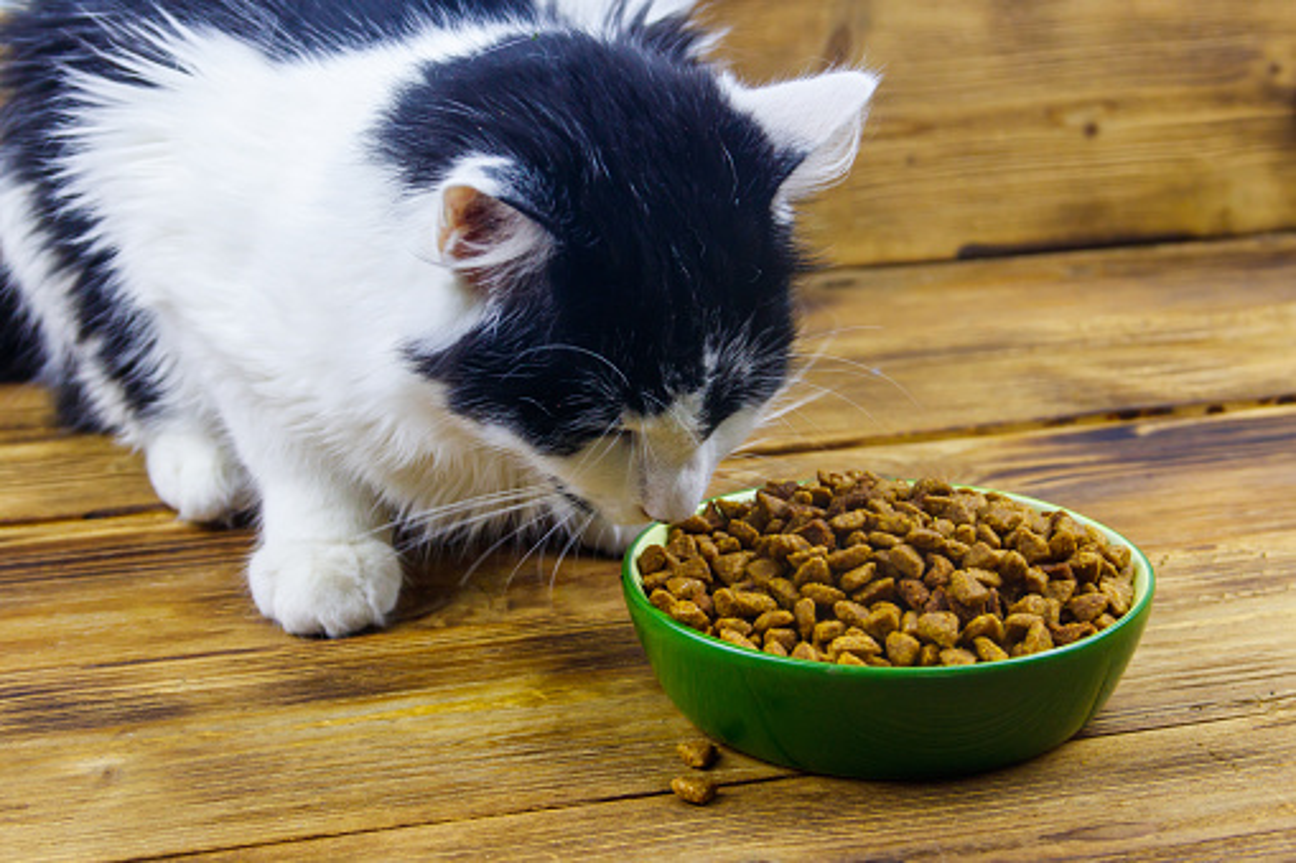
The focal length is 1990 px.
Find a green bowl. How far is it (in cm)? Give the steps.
Location: (887, 696)
Edges: (663, 686), (1111, 691)
Size in pixels = √((1111 - 663)² + (691 - 686)²) = 448 px
Actual size ≈ 12.3 cm
Distance from the camera = focal length × actual size / size in pixels = 1990 × 12.3 / 448 = 54.6 cm
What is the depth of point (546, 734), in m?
0.59
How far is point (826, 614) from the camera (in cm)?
57.7
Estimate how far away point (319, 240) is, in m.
0.62
